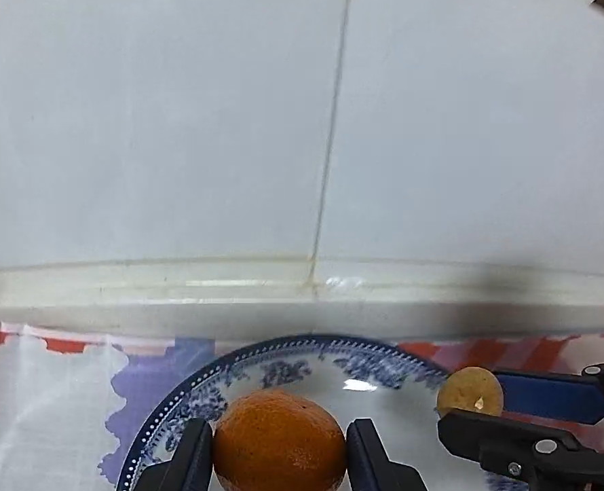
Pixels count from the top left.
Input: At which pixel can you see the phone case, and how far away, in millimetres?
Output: This photo doesn't show any phone case.
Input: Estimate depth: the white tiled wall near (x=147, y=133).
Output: 185 mm or so.
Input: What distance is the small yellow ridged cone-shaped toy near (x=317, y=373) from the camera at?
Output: I'd need a view that shows the small yellow ridged cone-shaped toy, and this one doesn't.
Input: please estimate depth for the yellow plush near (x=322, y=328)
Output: I can't see the yellow plush here.
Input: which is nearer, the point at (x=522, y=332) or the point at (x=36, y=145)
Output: The point at (x=36, y=145) is in front.
